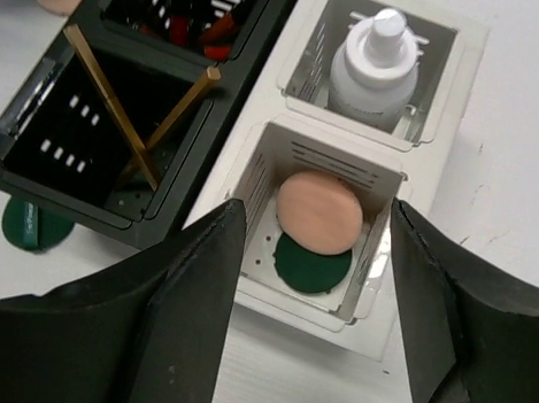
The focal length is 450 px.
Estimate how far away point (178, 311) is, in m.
0.088
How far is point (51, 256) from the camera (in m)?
0.327
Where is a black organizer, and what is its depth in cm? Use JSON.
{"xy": [55, 150], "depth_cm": 24.9}
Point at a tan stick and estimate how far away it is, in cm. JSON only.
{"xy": [74, 33], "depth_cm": 22.8}
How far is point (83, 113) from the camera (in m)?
0.262
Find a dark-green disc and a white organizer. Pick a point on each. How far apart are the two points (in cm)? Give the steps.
Dark-green disc: pixel (306, 271), depth ≈ 30.3 cm
White organizer: pixel (285, 133), depth ≈ 23.4 cm
Gap across the image ≈ 8.9 cm
Depth gap = 30.3 - 23.4 = 6.9 cm
Total distance = sqrt(gap across the image^2 + depth gap^2) = sqrt(8.9^2 + 6.9^2) = 11.3 cm
